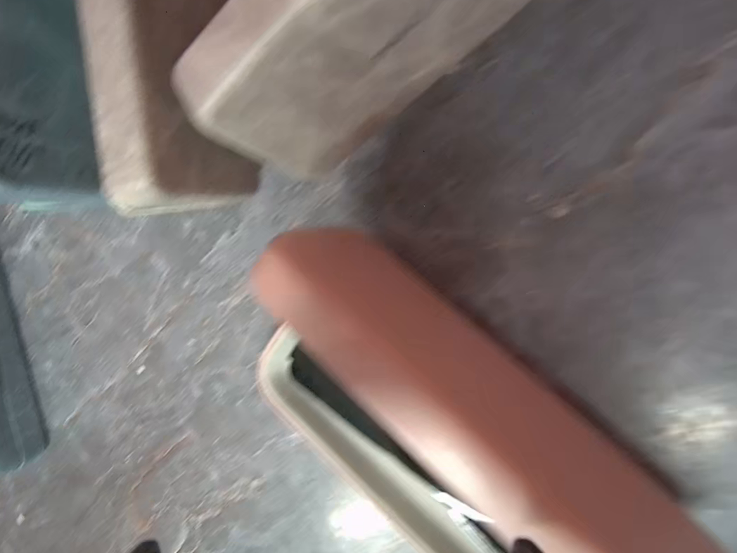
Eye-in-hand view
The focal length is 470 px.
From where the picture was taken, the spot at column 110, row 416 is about 257 millimeters away.
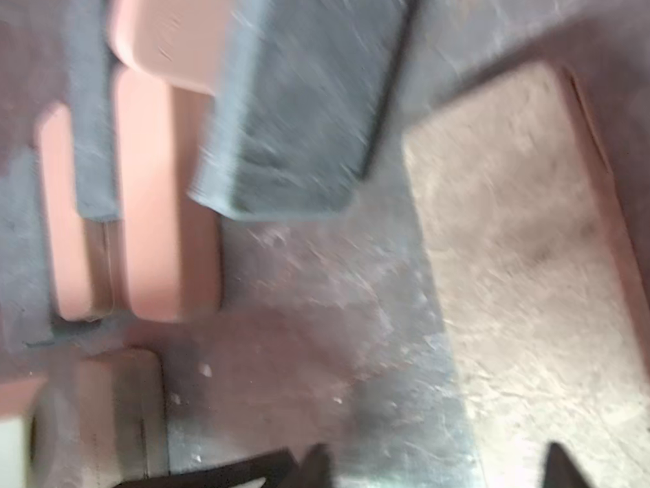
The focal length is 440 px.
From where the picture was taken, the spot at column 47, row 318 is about 445 millimeters away.
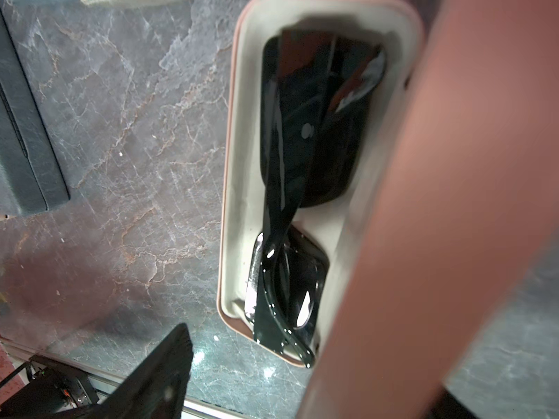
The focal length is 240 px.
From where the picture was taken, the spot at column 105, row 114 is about 159 millimeters away.
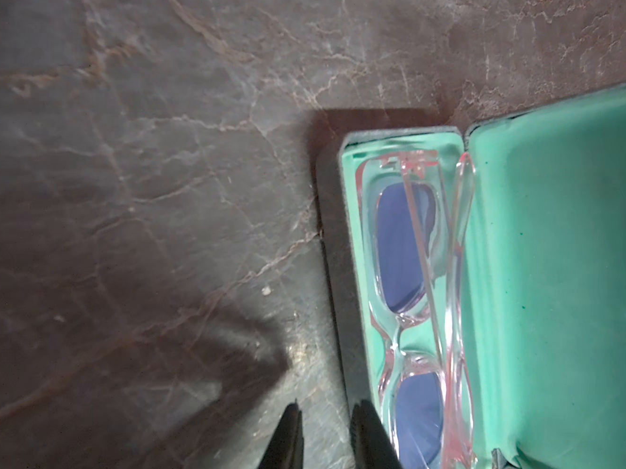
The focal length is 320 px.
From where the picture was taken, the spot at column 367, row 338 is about 120 millimeters away.
